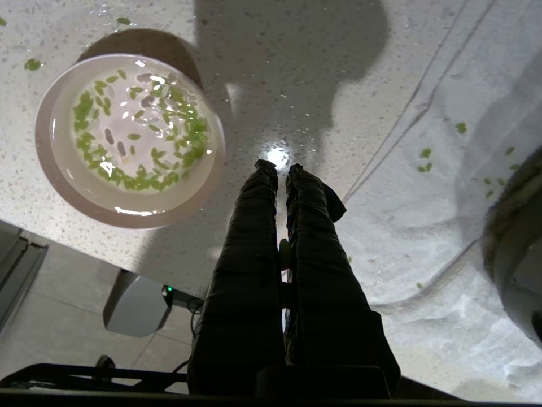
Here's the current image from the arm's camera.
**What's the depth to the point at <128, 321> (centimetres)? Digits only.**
114.2

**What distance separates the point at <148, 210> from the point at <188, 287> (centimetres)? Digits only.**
10.2

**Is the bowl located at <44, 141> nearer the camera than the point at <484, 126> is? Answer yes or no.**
yes

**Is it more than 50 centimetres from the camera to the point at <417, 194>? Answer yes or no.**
no

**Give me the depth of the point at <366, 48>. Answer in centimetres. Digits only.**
27.7

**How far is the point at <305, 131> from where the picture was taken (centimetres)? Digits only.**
30.0

